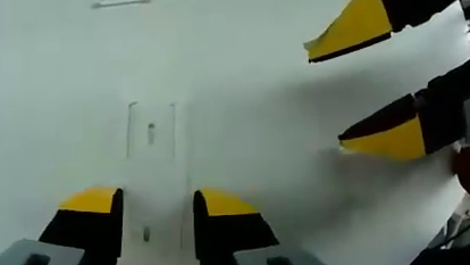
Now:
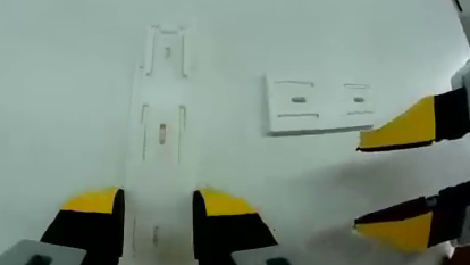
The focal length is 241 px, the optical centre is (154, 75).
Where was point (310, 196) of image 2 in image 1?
[270, 14]
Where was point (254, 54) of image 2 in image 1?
out of view
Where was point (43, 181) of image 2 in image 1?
[23, 32]
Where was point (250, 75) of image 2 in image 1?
out of view
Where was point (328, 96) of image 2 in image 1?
out of view
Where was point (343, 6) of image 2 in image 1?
out of view
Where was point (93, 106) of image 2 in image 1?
out of view
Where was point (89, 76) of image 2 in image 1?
out of view
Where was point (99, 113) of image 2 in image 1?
out of view
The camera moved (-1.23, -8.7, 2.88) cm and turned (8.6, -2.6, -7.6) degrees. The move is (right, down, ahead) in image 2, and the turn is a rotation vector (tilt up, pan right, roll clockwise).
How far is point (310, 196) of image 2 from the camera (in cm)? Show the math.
In image 1: (270, 14)
Lens distortion: too large to triangulate
Depth by eye ≈ 11.8 cm
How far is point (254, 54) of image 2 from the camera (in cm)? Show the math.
In image 1: out of view, so can't triangulate
Depth by eye ≈ 16.0 cm
